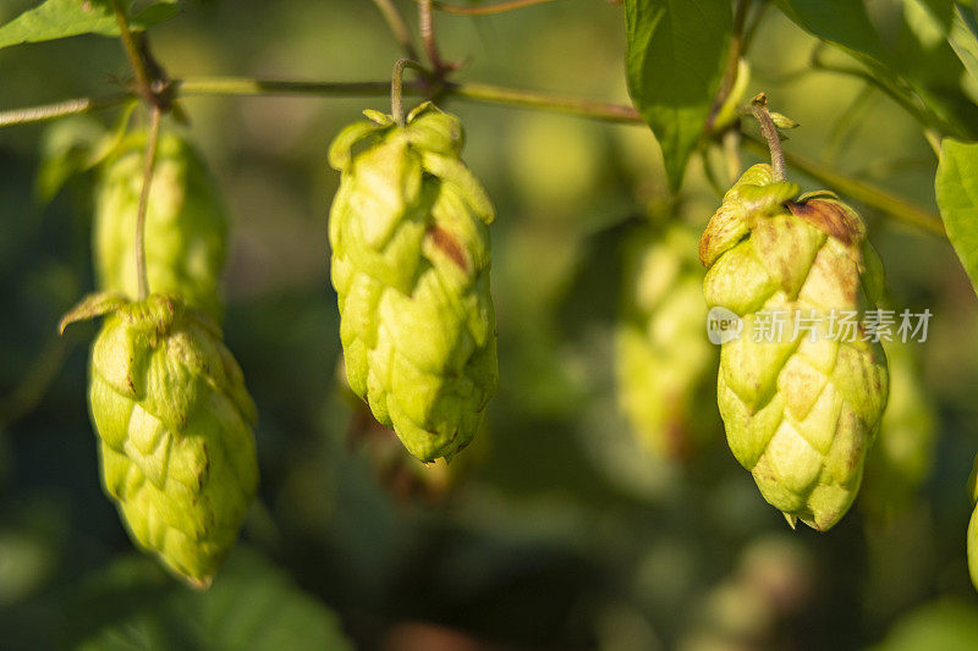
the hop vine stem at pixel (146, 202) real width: 1 millimetre
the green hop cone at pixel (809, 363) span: 39 millimetres
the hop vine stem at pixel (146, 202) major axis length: 24 millimetres
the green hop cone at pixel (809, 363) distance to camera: 162 millimetres
